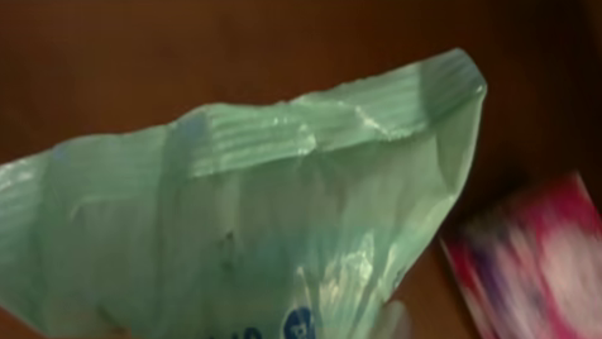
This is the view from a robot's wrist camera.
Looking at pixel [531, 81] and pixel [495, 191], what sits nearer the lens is pixel [495, 191].
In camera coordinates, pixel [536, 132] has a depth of 0.429 meters.
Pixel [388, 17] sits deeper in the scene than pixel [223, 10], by 0.059 meters.
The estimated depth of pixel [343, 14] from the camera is 0.388 meters.
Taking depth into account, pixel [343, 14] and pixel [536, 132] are 0.233 meters apart.
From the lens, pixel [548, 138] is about 0.432 meters away.
